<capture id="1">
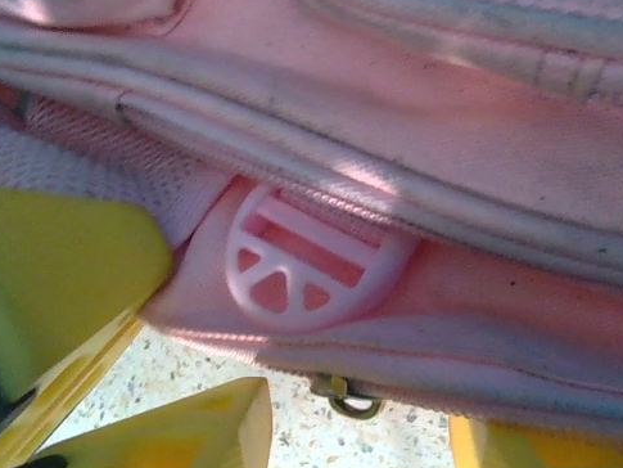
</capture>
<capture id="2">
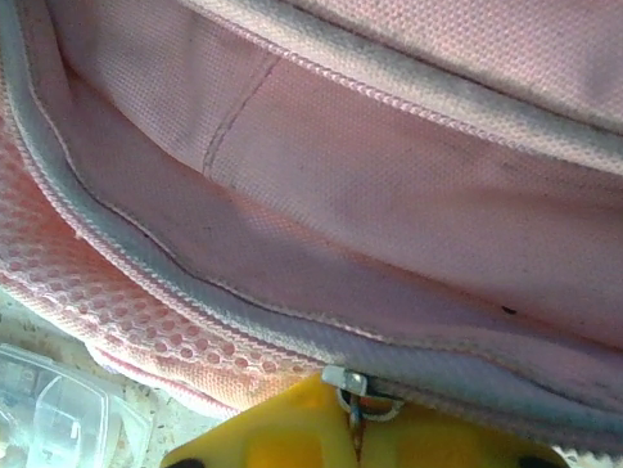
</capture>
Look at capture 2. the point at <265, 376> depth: 4.1 inches
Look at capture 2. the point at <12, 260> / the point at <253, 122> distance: 2.4 inches
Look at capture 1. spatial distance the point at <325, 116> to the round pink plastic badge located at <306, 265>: 1.0 inches
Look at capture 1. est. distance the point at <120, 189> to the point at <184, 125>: 0.8 inches
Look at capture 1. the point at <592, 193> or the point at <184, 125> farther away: The point at <184, 125>
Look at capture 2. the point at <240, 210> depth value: 4.0 inches
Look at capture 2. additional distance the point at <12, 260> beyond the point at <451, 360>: 1.4 inches
